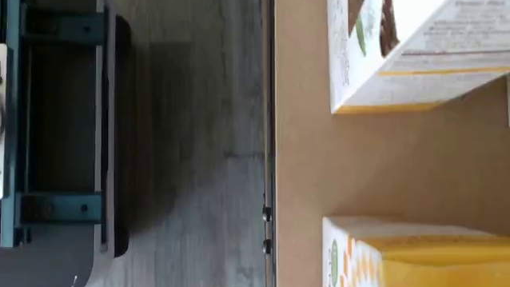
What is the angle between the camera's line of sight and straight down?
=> Approximately 6°.
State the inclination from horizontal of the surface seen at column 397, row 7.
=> Approximately 90°.
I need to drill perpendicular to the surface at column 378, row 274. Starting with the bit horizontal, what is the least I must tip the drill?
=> Approximately 3°.
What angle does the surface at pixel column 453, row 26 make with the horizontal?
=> Approximately 89°.
